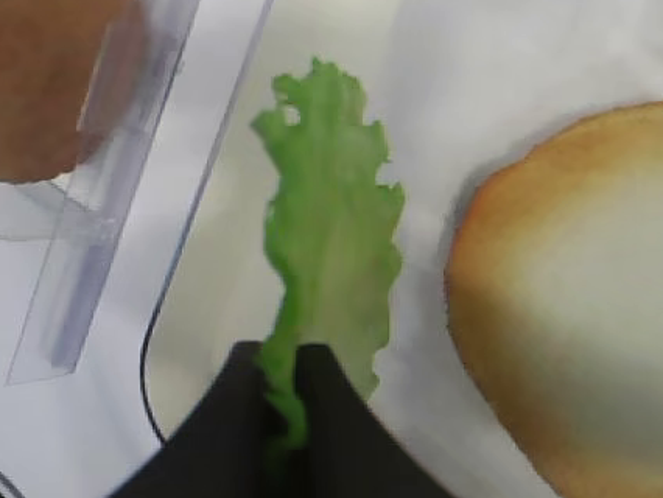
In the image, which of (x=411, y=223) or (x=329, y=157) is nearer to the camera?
(x=329, y=157)

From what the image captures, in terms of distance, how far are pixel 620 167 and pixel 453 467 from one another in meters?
0.097

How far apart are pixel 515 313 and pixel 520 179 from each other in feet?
0.106

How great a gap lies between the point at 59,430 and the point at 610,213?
0.810 feet

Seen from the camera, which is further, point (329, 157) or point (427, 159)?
point (427, 159)

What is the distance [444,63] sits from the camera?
21.2 cm

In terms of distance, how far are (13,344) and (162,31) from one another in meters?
0.161

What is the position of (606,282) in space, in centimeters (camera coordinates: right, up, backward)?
(6.2, -0.7, -17.6)

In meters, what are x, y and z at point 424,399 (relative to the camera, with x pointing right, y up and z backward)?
(0.027, -0.043, -0.223)

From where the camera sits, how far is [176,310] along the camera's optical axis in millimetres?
249

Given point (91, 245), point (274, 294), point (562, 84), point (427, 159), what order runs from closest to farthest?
1. point (562, 84)
2. point (427, 159)
3. point (274, 294)
4. point (91, 245)

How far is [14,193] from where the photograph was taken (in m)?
0.332

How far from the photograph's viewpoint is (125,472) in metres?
0.301

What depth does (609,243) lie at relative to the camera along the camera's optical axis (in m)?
0.175

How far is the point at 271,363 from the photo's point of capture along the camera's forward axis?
110 millimetres

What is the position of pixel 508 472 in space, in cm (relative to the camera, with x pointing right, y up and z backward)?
(4.7, -6.0, -21.1)

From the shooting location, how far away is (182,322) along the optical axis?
25.2 cm

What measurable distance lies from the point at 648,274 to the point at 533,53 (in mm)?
65

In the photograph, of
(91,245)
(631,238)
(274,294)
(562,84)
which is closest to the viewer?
(631,238)

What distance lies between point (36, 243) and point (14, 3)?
0.125 meters

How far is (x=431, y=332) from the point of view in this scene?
22.0 cm

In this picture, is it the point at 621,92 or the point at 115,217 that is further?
the point at 115,217

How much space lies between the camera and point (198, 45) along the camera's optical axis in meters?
0.267
